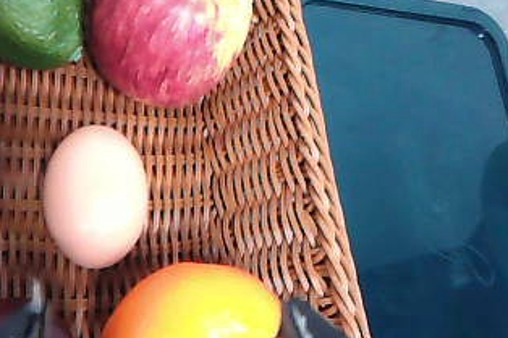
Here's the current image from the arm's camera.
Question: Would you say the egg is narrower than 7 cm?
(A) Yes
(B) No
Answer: A

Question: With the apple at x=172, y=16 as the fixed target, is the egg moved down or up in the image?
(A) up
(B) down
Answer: A

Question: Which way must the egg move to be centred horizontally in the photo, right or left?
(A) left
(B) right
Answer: B

